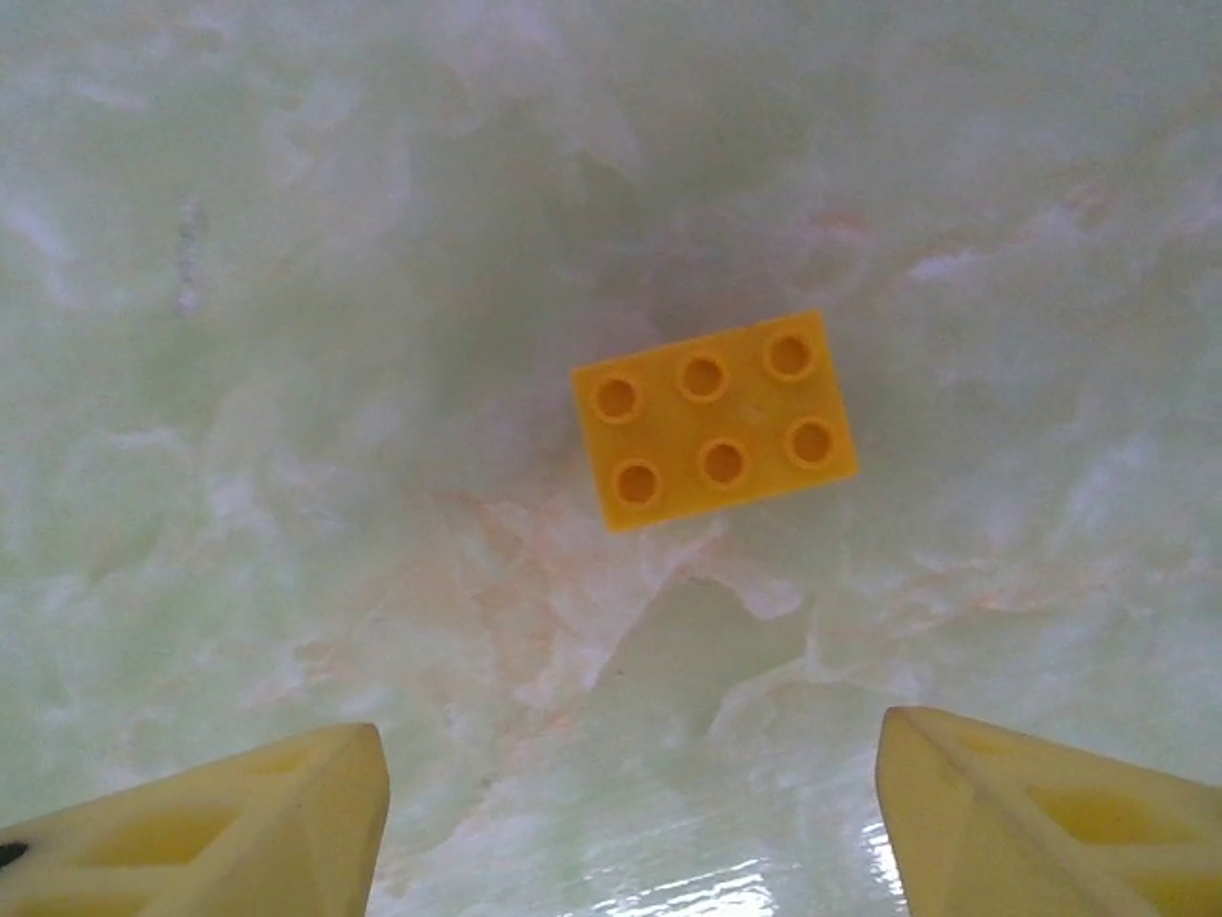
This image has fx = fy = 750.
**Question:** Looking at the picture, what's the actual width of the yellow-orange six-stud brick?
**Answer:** I'd say 3.1 centimeters.

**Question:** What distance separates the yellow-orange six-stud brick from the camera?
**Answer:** The camera is 13.7 centimeters from the yellow-orange six-stud brick.

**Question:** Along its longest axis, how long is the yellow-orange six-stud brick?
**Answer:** About 4.8 centimeters.

